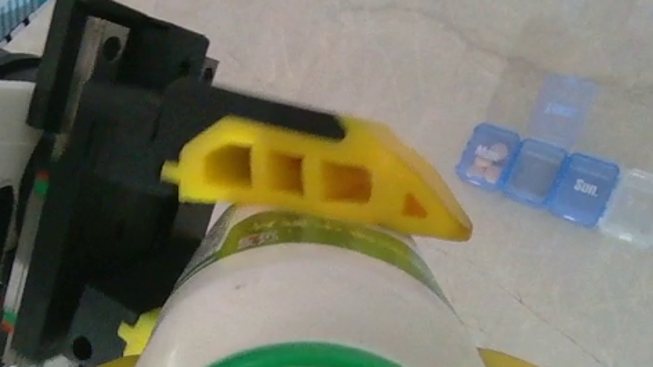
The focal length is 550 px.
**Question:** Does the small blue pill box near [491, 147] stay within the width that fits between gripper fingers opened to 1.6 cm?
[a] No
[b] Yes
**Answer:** a

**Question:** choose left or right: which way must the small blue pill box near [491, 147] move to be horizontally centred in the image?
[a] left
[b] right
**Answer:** a

